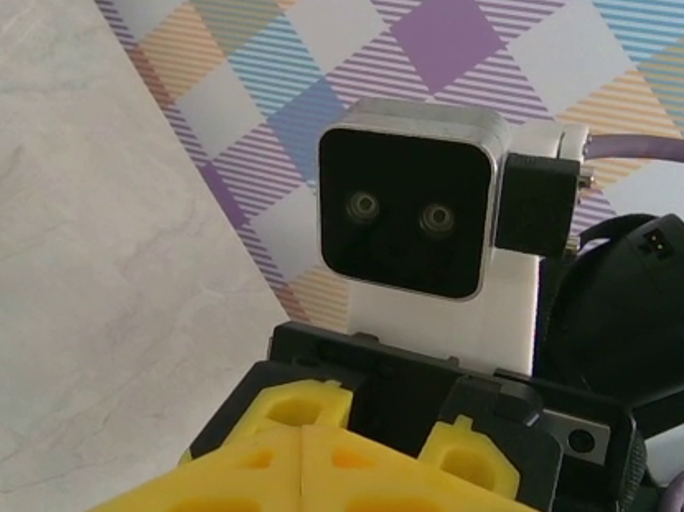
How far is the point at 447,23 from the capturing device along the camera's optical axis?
0.68 metres

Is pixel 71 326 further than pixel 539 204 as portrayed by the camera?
Yes

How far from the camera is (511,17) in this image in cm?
65.8

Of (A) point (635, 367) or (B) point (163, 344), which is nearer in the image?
(A) point (635, 367)

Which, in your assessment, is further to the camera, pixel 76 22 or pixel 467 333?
pixel 76 22

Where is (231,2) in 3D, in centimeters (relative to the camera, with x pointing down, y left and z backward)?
(-29.7, 12.9, -73.5)

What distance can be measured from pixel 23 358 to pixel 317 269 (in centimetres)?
41.5

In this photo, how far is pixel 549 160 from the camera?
0.14 m

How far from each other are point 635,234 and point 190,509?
0.20 meters

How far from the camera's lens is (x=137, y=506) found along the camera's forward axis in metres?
0.07

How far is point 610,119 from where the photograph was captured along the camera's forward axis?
0.66 meters

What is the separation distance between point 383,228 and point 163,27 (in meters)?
0.71

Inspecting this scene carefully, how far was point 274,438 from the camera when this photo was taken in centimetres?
8.6

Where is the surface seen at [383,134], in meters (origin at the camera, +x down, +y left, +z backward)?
(-0.027, -0.009, -0.145)

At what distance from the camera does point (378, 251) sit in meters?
0.16

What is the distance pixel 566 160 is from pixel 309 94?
623mm

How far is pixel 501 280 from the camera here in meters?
0.16

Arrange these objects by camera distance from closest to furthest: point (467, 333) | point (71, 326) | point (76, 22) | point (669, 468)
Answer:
1. point (467, 333)
2. point (669, 468)
3. point (71, 326)
4. point (76, 22)

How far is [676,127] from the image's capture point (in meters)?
0.64

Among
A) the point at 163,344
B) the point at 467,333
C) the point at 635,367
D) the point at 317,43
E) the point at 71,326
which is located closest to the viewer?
the point at 467,333

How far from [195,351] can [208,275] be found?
99mm

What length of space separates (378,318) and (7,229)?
0.36m

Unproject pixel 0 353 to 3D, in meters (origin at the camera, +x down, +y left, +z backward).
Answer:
(0.060, 0.209, -0.386)
